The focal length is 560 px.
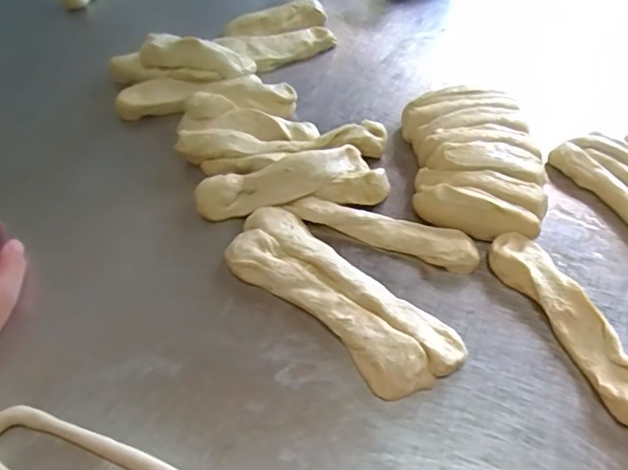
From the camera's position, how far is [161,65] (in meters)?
0.576

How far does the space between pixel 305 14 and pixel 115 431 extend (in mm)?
498

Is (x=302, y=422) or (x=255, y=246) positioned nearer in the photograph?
(x=302, y=422)

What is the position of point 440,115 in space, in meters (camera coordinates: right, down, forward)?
(0.124, -0.117, 0.538)

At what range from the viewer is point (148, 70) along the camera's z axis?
1.911ft

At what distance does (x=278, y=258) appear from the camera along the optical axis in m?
0.458

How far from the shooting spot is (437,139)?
0.512 meters

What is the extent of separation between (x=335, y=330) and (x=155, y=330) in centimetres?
13.6

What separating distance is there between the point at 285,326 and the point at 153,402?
0.346 feet

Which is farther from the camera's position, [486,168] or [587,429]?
[486,168]

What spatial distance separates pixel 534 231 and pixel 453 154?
3.80 inches

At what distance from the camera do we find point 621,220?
19.44 inches

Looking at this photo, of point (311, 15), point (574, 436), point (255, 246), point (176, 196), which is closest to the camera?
point (574, 436)

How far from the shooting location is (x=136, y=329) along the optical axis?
1.434ft

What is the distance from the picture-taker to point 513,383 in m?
0.407

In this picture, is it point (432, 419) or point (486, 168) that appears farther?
point (486, 168)

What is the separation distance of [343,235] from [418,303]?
0.090 m

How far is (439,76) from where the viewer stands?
2.072 feet

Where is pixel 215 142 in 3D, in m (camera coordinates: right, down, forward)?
(-0.088, -0.084, 0.513)

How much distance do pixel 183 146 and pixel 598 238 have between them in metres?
0.382

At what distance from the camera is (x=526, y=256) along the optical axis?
45.5 cm

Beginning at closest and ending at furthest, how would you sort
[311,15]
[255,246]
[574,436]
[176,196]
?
[574,436], [255,246], [176,196], [311,15]

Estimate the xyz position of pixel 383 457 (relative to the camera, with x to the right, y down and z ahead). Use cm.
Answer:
(4.7, 14.8, 38.1)
